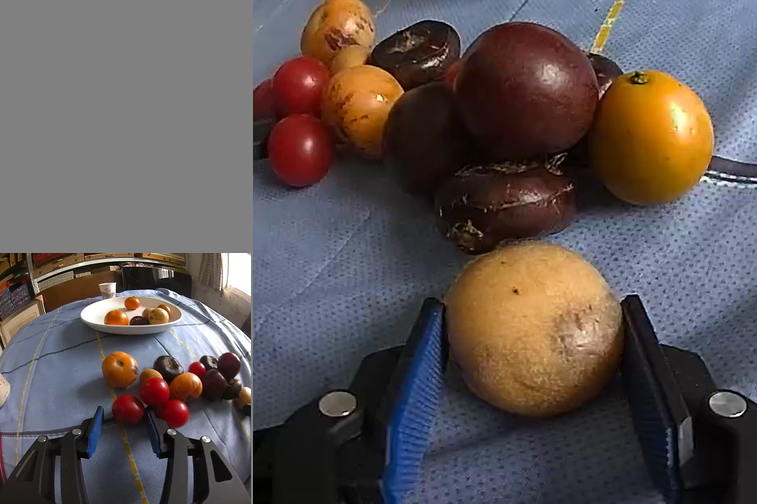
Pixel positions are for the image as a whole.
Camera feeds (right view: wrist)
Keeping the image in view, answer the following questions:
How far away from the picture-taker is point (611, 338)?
0.107 m

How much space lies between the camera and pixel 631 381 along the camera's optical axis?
0.102m

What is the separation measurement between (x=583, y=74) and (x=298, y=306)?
0.397ft

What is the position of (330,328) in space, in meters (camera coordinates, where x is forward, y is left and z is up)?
(0.153, 0.057, -0.026)

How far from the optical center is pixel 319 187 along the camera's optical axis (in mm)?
199

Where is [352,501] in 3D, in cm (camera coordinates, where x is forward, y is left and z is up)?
(6.8, 2.4, -4.0)

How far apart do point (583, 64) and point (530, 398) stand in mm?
86

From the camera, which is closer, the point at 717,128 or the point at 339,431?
the point at 339,431

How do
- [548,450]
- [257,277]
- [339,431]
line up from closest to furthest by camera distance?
[339,431], [548,450], [257,277]

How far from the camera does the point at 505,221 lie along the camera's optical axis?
12.9 centimetres

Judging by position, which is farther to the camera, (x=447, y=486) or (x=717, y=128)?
(x=717, y=128)

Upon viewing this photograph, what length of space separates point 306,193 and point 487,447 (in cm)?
13.7

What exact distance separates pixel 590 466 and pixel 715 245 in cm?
7.1

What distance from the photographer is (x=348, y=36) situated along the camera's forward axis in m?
0.225

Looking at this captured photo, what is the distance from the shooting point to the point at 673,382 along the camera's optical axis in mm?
85

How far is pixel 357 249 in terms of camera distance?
17.1cm

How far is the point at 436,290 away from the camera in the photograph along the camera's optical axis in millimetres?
150
